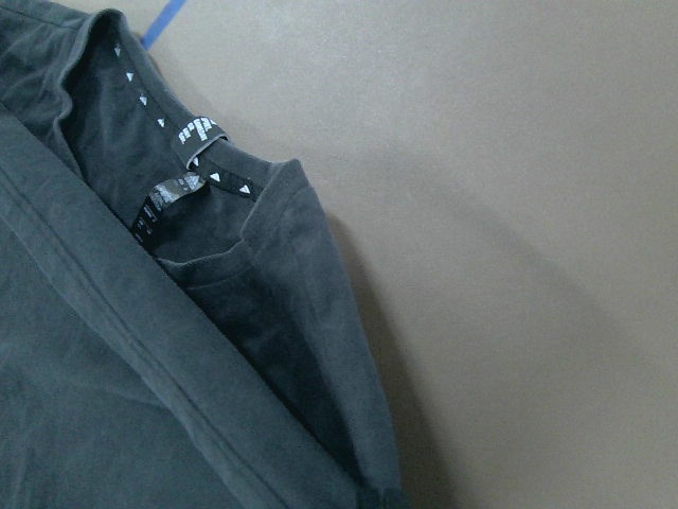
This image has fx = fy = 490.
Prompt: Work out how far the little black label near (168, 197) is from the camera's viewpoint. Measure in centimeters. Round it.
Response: 28 cm

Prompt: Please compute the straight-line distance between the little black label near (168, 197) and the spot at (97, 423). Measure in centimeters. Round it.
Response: 13 cm

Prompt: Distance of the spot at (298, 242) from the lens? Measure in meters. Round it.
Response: 0.23 m

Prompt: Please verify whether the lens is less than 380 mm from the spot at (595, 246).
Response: yes

